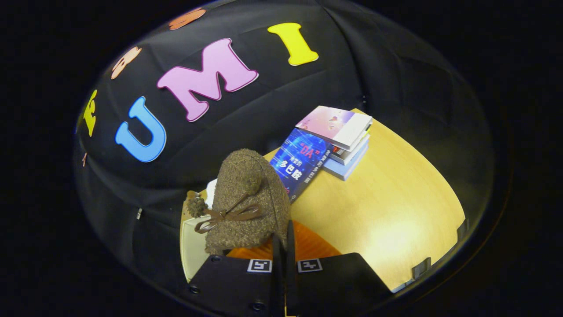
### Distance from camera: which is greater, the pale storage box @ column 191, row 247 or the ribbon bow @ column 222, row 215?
the pale storage box

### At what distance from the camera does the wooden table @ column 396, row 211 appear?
approximately 271 millimeters

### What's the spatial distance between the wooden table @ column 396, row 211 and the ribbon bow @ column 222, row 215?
approximately 386 millimeters

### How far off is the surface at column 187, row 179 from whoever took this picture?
approximately 695 millimeters

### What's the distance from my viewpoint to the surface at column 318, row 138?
approximately 427 millimeters

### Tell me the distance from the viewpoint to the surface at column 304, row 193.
approximately 453 millimeters

